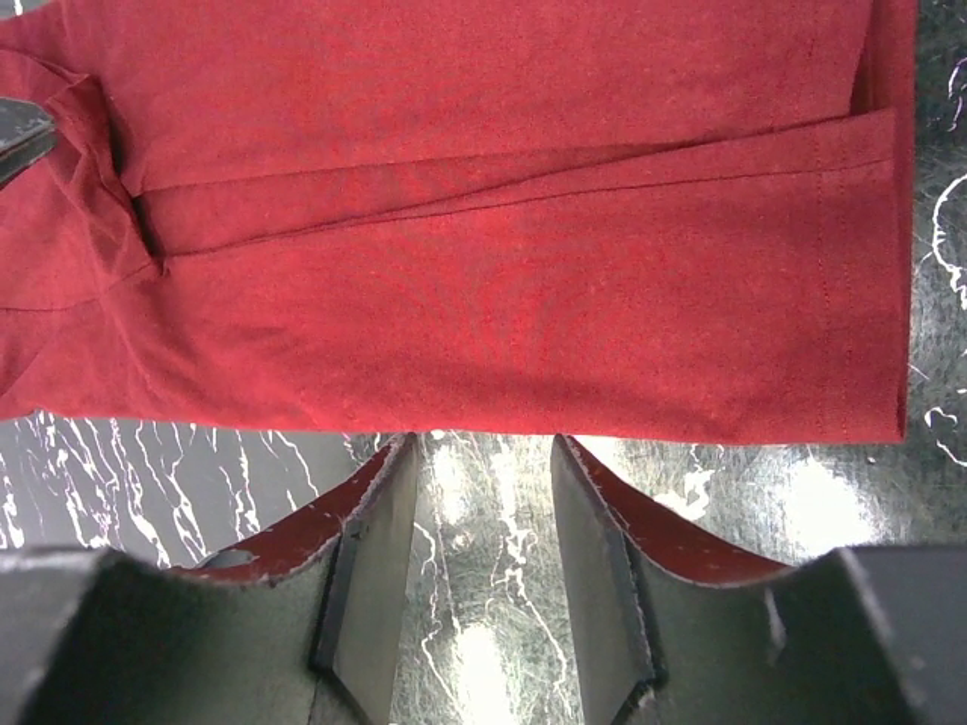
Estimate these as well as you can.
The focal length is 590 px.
hand lined up w/ the maroon t-shirt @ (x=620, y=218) to within 0.036 m?
Options: No | Yes
Answer: No
Looking down the gripper's axis, how far ahead of the tips is the maroon t-shirt?
Options: 0.145 m | 0.100 m | 0.210 m | 0.069 m
Answer: 0.100 m
